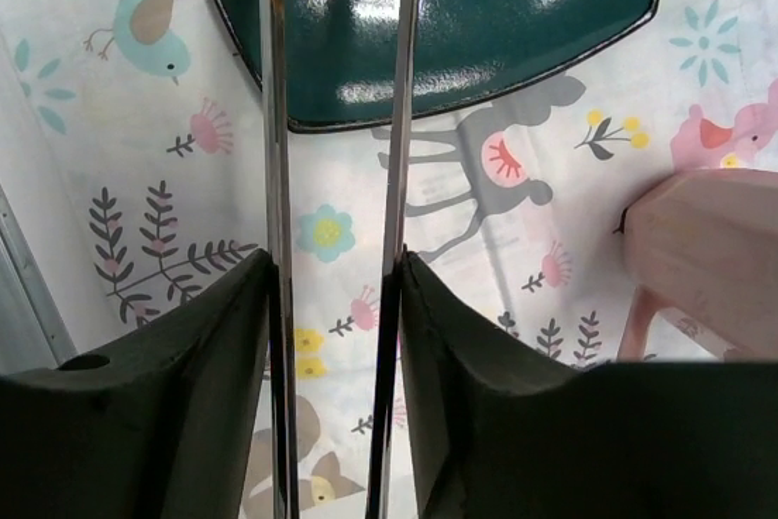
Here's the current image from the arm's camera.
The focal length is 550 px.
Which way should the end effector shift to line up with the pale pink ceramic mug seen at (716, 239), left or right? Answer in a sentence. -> From the hand's current position, the pale pink ceramic mug seen at (716, 239) is to the right.
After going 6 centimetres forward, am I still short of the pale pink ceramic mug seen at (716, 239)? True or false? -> False
